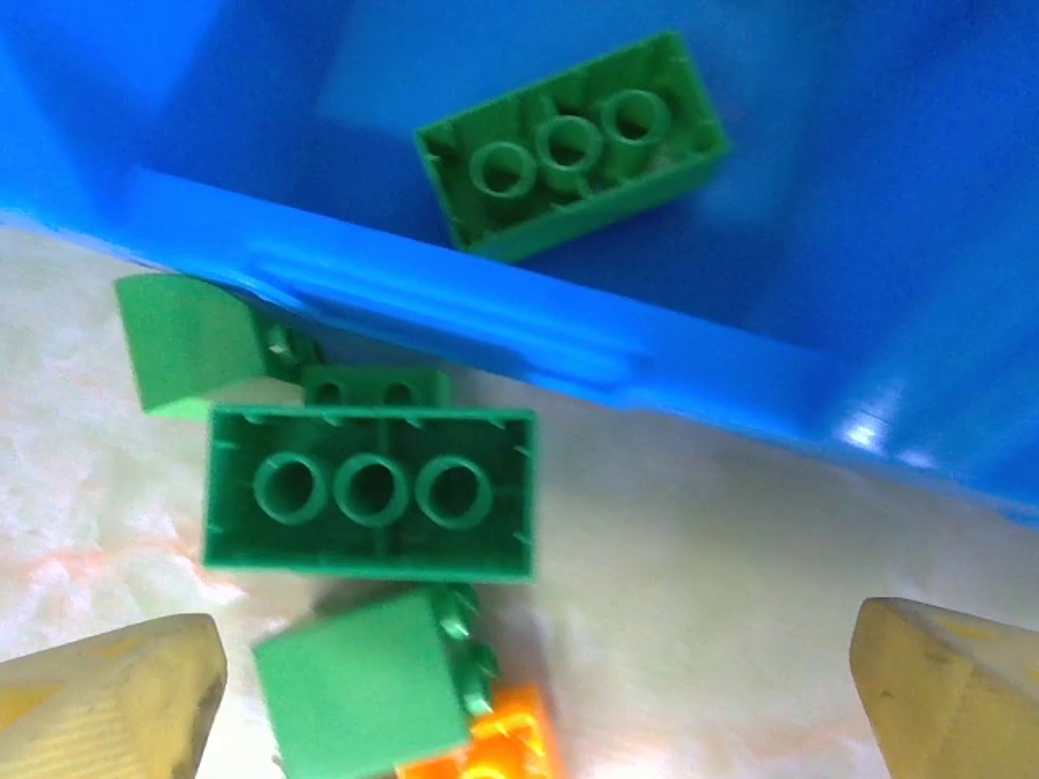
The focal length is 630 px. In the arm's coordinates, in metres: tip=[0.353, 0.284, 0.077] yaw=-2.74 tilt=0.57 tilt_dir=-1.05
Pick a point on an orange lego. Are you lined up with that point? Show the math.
Orange lego: at (495, 750)
Going straight down, the gripper lands at: (554, 571)
Offset right in the image ~ -0.013 m
Offset up in the image ~ -0.035 m
Image right, in the arm's axes = (cos(yaw), sin(yaw)) = (cos(-2.74), sin(-2.74)) = (-0.920, -0.391)
Image up, in the arm's axes = (-sin(yaw), cos(yaw)) = (0.391, -0.920)
Move = offset right * image right + offset up * image up = -0.013 * (-0.920, -0.391) + (-0.035) * (0.391, -0.920) = (-0.002, 0.037) m
Goal = tip + move = (0.353, 0.284) + (-0.002, 0.037) = (0.351, 0.321) m
Distance to move = sqrt((-0.002)**2 + 0.037**2) = 0.037 m
Lined up (within 0.02 m)? 0.037 >= 0.02, so no
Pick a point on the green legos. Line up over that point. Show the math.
Green legos: at (370, 490)
Going straight down, the gripper lands at: (554, 571)
Offset right in the image ~ -0.034 m
Offset up in the image ~ 0.021 m
Image right, in the arm's axes = (cos(yaw), sin(yaw)) = (cos(-2.74), sin(-2.74)) = (-0.920, -0.391)
Image up, in the arm's axes = (-sin(yaw), cos(yaw)) = (0.391, -0.920)
Move = offset right * image right + offset up * image up = -0.034 * (-0.920, -0.391) + 0.021 * (0.391, -0.920) = (0.039, -0.006) m
Goal = tip + move = (0.353, 0.284) + (0.039, -0.006) = (0.392, 0.278) m
Distance to move = sqrt(0.039**2 + (-0.006)**2) = 0.039 m
Already lined up (within 0.02 m)? 0.039 >= 0.02, so no
